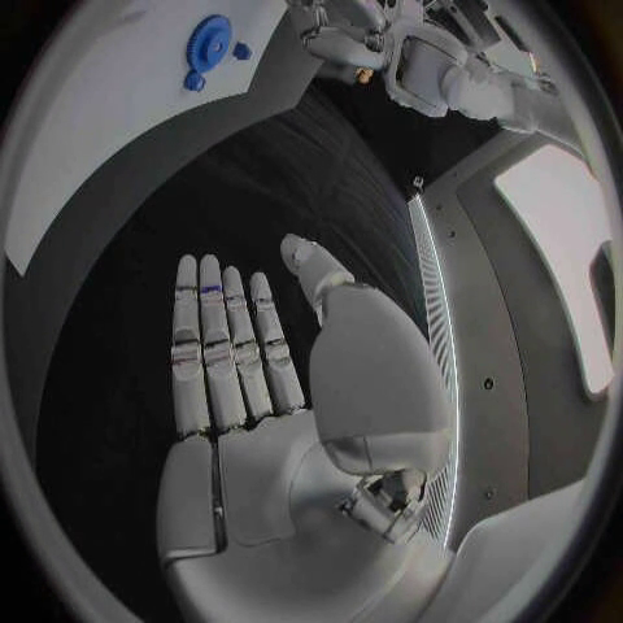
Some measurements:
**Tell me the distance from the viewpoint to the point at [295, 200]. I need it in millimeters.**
808 millimeters.

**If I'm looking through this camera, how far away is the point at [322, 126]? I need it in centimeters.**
132.3 centimeters.

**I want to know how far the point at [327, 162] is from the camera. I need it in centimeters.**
112.5 centimeters.

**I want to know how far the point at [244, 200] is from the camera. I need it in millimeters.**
636 millimeters.

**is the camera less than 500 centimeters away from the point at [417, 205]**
Yes.

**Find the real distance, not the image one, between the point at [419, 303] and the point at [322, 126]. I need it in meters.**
1.627 meters.

